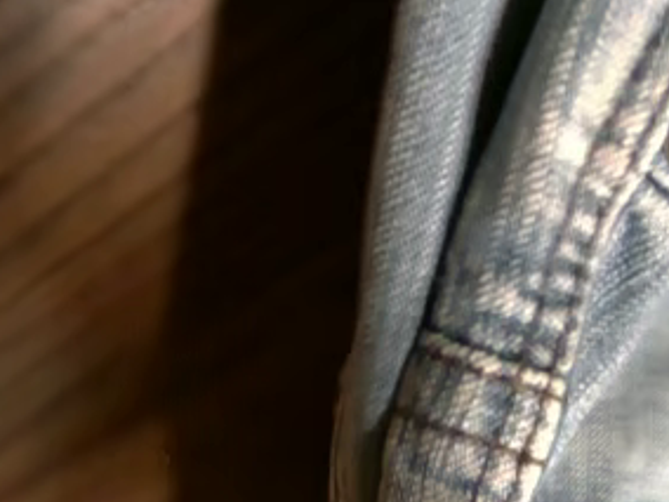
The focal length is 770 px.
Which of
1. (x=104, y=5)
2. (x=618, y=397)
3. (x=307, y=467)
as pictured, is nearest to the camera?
(x=104, y=5)

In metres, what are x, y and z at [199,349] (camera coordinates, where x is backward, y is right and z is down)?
(-0.131, -0.022, 0.017)

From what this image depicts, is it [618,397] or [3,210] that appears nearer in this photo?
[3,210]

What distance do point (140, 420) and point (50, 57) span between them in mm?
61

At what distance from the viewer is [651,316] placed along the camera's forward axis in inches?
6.73

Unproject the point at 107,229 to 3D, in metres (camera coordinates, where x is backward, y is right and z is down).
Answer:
(-0.116, -0.032, -0.003)

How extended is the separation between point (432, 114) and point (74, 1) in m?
0.05

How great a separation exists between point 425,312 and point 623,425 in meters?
0.11

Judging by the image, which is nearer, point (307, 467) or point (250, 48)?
point (250, 48)

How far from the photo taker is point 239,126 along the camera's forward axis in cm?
11.6

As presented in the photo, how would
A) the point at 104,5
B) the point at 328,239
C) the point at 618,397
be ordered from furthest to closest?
1. the point at 618,397
2. the point at 328,239
3. the point at 104,5

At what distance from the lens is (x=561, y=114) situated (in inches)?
4.45

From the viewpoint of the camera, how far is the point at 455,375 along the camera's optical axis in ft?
0.33

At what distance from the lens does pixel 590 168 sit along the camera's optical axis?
116 mm

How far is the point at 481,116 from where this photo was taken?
0.11 m

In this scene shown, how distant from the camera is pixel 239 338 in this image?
134 millimetres

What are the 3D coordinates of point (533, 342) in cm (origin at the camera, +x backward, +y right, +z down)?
(-10.4, 2.8, 1.3)

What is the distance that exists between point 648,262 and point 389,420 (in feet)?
0.28

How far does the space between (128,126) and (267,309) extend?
0.128 feet

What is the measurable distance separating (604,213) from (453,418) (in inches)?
1.71

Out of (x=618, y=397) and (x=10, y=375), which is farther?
(x=618, y=397)

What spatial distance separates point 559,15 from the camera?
113mm

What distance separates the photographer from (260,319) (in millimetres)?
133
